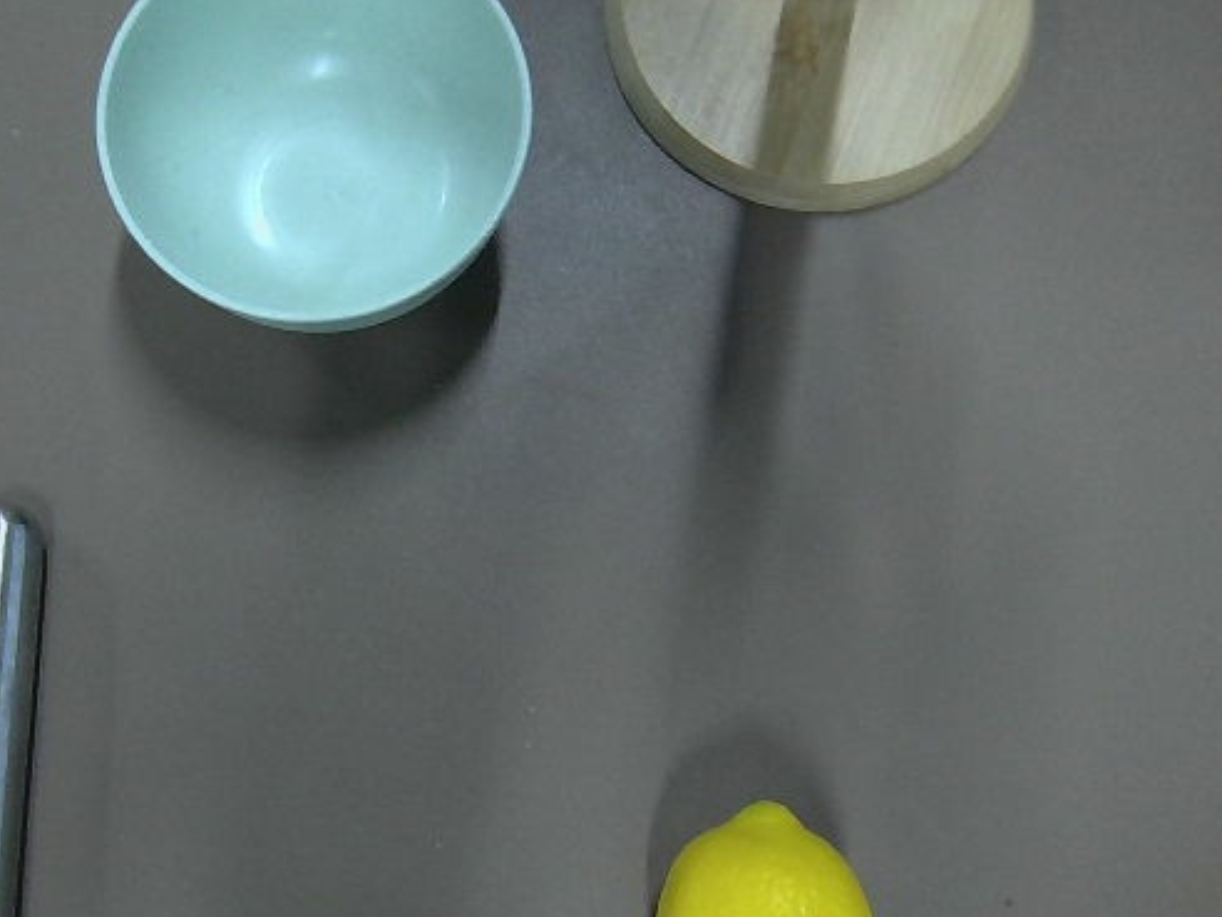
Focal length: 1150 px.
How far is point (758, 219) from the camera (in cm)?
40.1
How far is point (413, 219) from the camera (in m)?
0.399
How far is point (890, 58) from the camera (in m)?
0.395
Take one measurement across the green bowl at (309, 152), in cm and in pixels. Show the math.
Physical size: about 12.8 cm
Opposite edges: (100, 161), (522, 161)
Apparent size = 522 - 100 = 422 px
